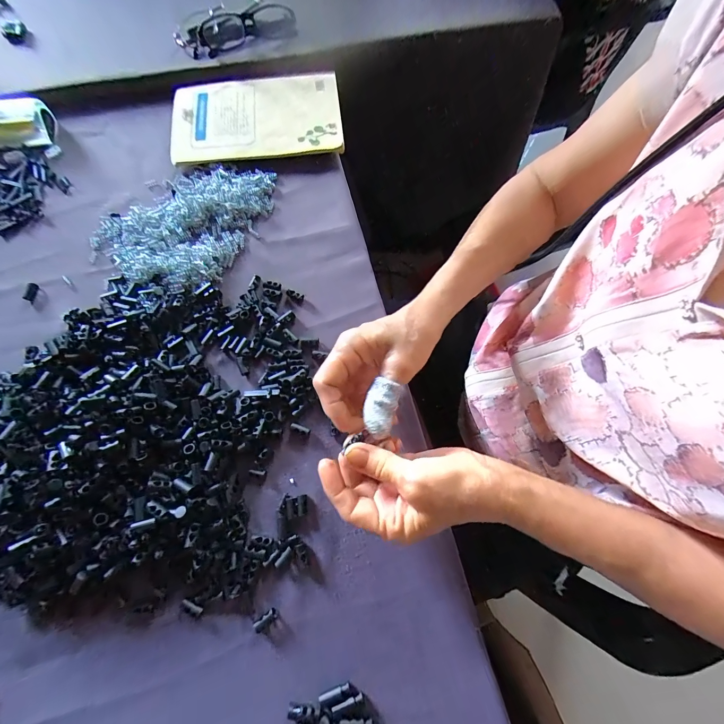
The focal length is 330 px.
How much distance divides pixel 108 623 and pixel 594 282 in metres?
0.463

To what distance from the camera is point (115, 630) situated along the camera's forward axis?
26.5 centimetres

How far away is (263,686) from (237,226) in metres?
0.429

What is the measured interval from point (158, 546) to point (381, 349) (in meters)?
0.237

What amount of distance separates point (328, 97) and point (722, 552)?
1.929 ft

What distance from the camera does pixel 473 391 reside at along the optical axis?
0.349 m

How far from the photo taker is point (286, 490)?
0.973 ft

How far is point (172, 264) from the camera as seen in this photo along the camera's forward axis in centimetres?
35.2

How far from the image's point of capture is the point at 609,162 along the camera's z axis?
0.272m

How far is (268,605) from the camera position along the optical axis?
272 mm

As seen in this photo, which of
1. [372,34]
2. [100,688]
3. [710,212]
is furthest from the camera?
[372,34]

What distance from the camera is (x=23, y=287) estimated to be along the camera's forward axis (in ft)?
1.169

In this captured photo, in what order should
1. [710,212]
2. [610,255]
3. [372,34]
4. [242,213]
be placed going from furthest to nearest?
[372,34], [242,213], [610,255], [710,212]

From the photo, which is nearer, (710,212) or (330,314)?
(710,212)

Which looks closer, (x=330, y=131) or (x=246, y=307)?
(x=246, y=307)

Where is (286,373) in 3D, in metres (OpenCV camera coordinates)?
(-0.073, 0.012, 0.323)

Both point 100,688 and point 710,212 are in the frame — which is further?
point 100,688

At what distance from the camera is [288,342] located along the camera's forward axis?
33.4 centimetres

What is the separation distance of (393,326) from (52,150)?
50.9 cm

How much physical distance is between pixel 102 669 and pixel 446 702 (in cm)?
27.0

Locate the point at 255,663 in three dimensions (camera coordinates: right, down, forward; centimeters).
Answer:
(-8.4, 23.8, 26.1)

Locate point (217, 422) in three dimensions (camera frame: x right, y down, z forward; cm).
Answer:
(-13.1, 5.5, 30.2)

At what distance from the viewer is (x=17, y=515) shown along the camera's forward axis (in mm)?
257
